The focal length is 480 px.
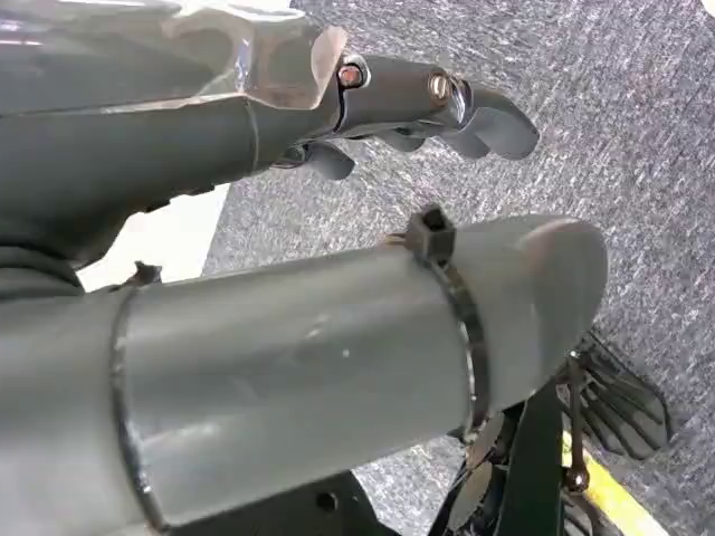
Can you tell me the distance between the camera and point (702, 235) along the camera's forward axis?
0.500 metres

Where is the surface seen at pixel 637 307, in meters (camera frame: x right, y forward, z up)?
(0.344, 0.554, -0.049)

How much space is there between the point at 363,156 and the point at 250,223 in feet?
1.416

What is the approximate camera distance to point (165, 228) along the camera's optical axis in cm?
124.3

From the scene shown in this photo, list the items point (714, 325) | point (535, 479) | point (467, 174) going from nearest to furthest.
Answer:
point (535, 479) → point (714, 325) → point (467, 174)

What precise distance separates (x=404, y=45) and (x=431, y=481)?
76.5 centimetres

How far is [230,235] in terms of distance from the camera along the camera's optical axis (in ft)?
4.260

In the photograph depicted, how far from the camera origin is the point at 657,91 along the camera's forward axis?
0.536 meters

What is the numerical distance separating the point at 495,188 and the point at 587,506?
456mm

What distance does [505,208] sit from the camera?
2.273 feet

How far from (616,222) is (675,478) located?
31.7 centimetres

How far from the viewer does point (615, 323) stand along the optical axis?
576 mm

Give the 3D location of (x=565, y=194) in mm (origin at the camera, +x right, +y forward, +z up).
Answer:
(281, 623, 99)

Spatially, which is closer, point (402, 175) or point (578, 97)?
point (578, 97)

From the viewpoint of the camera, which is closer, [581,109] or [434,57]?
[581,109]

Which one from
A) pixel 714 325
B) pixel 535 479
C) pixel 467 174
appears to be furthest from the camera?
pixel 467 174

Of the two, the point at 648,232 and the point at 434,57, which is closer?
the point at 648,232

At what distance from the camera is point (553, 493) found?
0.348m

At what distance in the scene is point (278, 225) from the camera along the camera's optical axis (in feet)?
3.718

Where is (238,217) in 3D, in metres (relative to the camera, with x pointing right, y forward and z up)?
(-0.296, 1.266, 0.128)

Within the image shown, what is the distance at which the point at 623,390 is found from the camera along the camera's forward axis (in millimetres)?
545

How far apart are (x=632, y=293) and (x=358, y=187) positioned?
529mm

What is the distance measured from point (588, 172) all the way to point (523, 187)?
9.5 cm
